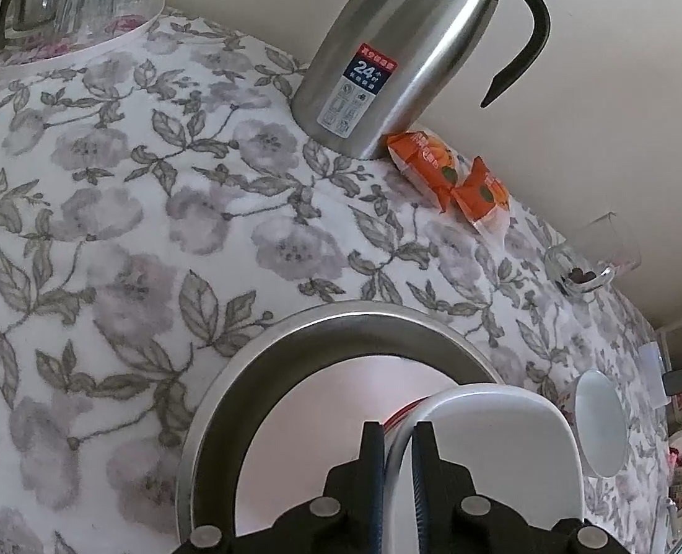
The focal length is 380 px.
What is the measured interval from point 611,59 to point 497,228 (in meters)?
0.291

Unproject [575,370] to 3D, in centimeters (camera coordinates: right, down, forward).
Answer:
(27.8, 10.5, 38.0)

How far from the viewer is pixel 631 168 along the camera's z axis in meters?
0.430

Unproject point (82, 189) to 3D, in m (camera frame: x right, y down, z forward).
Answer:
(-0.198, -0.074, 0.237)

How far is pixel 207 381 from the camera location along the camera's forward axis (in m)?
0.218

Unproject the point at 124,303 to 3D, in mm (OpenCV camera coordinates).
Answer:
(-141, 12, 218)

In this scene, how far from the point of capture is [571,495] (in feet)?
0.440

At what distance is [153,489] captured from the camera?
6.78 inches

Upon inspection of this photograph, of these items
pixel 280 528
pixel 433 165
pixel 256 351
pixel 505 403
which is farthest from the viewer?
pixel 433 165

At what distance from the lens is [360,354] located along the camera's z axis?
0.668ft

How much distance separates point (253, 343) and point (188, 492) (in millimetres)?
77

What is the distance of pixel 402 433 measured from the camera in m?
0.112

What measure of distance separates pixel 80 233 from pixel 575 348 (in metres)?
0.518

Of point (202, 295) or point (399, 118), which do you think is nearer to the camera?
point (202, 295)

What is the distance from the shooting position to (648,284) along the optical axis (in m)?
0.562

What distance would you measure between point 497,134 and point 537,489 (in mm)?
468

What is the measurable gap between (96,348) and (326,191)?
22.9cm

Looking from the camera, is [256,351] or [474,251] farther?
[474,251]

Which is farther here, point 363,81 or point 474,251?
point 474,251

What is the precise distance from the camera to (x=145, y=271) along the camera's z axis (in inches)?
9.20

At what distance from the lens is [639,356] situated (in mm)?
490

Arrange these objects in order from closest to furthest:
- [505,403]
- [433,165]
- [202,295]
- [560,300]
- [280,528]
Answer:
[280,528], [505,403], [202,295], [433,165], [560,300]

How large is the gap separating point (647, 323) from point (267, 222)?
0.725 metres
